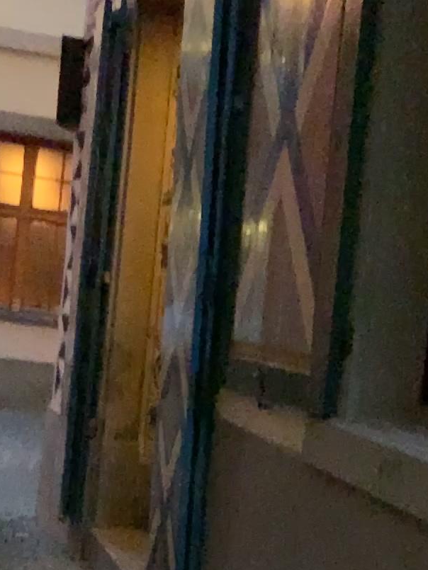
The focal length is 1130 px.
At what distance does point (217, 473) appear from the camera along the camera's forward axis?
12.1ft

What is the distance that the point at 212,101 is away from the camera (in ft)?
12.6

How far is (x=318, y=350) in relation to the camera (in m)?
2.94

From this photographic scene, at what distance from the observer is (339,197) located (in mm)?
2955

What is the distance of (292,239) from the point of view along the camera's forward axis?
3205 mm

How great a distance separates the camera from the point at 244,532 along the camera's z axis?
340 cm

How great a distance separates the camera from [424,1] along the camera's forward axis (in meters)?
2.84

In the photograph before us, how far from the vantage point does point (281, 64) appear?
3389 millimetres
